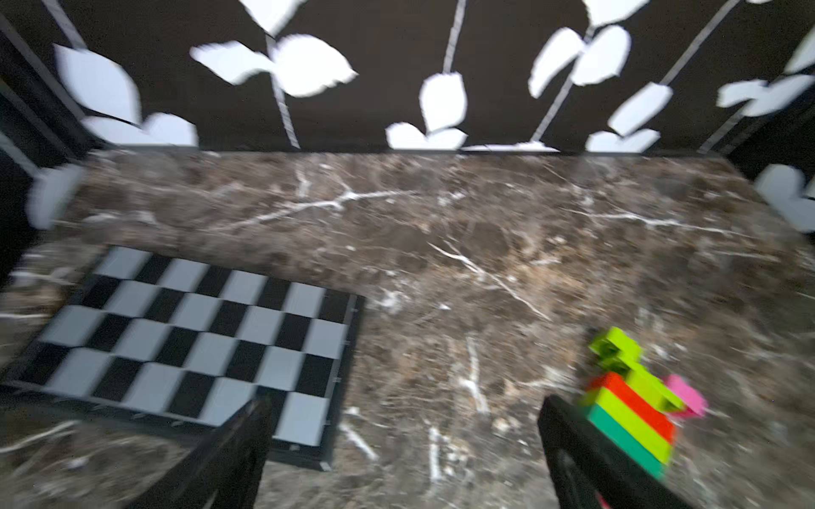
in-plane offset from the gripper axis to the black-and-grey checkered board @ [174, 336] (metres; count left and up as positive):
(0.21, -0.10)
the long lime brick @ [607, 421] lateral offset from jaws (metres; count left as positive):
-0.19
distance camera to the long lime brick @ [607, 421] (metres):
0.26
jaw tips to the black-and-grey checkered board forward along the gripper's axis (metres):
0.14
